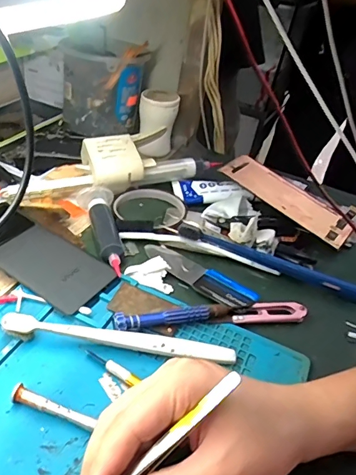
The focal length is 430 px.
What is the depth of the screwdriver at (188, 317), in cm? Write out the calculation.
Edges: (113, 320), (248, 308)
Actual size across the view ≈ 11.5 cm
Size in the image = √((248 - 113)² + (320 - 308)²) = 136 px
Distance = focal length · actual size / size in the image = 430 · 11.5 / 136 = 36.4 cm
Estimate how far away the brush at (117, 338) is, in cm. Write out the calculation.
Edges: (0, 322), (235, 359)
Actual size across the view ≈ 18.9 cm
Size in the image = √((235 - 0)² + (359 - 322)²) = 238 px
Distance = focal length · actual size / size in the image = 430 · 18.9 / 238 = 34.1 cm
